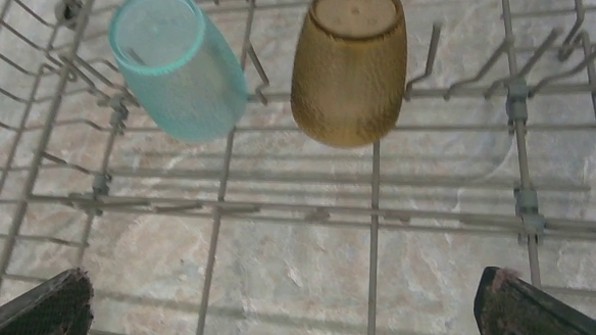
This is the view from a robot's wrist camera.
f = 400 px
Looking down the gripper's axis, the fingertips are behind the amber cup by 13 centimetres.
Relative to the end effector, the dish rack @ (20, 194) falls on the left.
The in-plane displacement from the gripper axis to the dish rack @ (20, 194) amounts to 25 centimetres left and 14 centimetres down.
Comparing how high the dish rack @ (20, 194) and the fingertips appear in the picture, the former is higher.
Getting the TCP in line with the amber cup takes 4 centimetres right and 3 centimetres up.
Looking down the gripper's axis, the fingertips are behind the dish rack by 25 centimetres.
